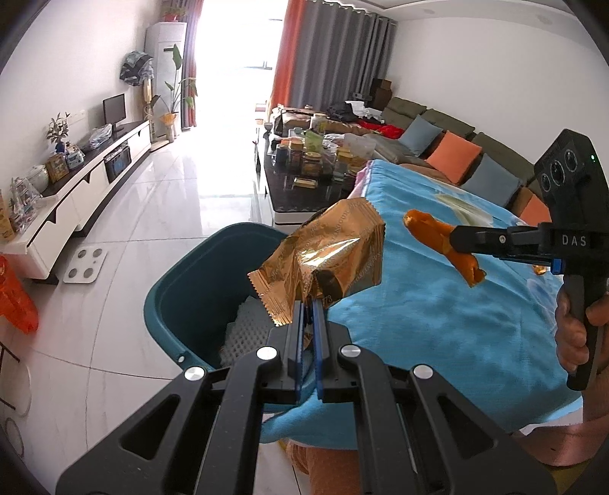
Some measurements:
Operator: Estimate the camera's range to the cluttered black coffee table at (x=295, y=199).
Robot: 92cm
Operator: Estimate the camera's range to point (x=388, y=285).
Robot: 19cm
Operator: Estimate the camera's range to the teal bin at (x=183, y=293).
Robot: 24cm
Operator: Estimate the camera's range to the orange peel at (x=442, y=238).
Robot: 16cm
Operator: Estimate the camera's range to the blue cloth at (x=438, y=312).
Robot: 17cm
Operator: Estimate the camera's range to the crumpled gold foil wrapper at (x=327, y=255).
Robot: 13cm
